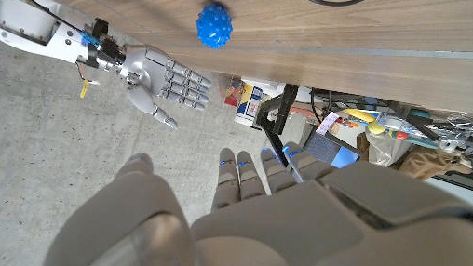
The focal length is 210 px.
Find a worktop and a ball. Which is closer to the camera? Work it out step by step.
Worktop: at (435, 9), depth ≈ 20.4 cm
Ball: at (213, 23), depth ≈ 32.4 cm
Compare the depths: 20.4 < 32.4
Closer to the camera: worktop
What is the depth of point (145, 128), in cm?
99.4
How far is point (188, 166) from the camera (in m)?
1.26
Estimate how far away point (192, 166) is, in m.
1.28
